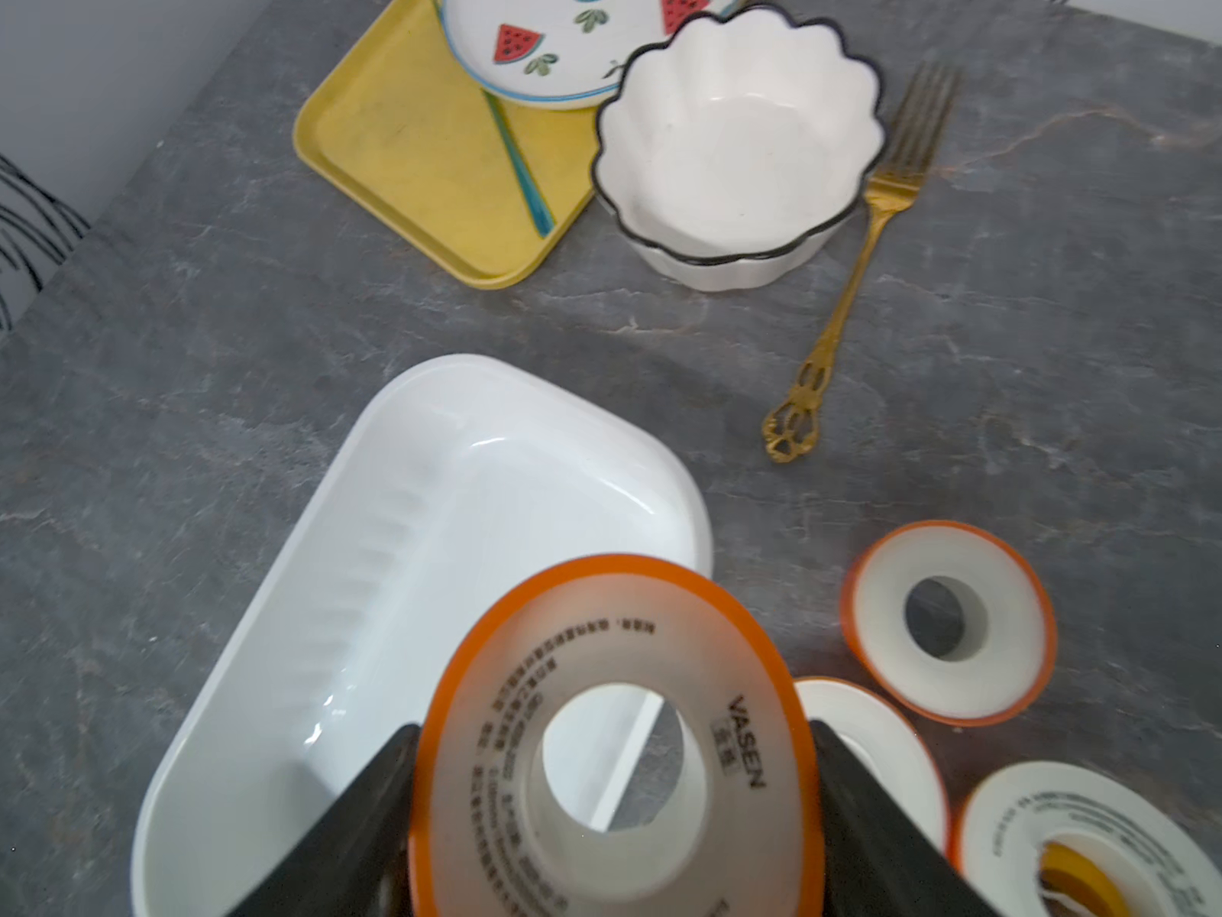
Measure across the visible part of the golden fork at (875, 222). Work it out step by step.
Actual span: about 23.0 cm
Edge pixels: (777, 462), (941, 65)
Span in pixels = sqrt((941 - 777)^2 + (462 - 65)^2) = 430 px
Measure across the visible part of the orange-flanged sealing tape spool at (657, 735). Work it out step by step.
Actual span: about 6.1 cm
Edge pixels: (421, 735), (810, 735)
Span in pixels = 810 - 421 = 389 px
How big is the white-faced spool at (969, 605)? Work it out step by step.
Actual span: about 7.2 cm
Edge pixels: (887, 689), (1019, 556)
Span in pixels = sqrt((1019 - 887)^2 + (689 - 556)^2) = 187 px
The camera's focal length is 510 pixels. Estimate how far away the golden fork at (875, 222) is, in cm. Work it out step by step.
Depth = focal length * actual span / span in pixels = 510 * 23.0 / 430 = 27.3 cm
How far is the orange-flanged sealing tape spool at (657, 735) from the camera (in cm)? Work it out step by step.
Depth = focal length * actual span / span in pixels = 510 * 6.1 / 389 = 8.0 cm
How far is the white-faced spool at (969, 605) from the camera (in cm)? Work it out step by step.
Depth = focal length * actual span / span in pixels = 510 * 7.2 / 187 = 19.6 cm
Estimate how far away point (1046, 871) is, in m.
0.175
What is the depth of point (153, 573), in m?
0.306
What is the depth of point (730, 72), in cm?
28.2
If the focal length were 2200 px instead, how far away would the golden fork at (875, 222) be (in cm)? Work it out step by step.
Depth = focal length * actual span / span in pixels = 2200 * 23.0 / 430 = 117.7 cm
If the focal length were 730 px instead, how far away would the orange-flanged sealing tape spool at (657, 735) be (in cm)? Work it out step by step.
Depth = focal length * actual span / span in pixels = 730 * 6.1 / 389 = 11.4 cm
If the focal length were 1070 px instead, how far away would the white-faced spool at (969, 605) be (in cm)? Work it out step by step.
Depth = focal length * actual span / span in pixels = 1070 * 7.2 / 187 = 41.2 cm
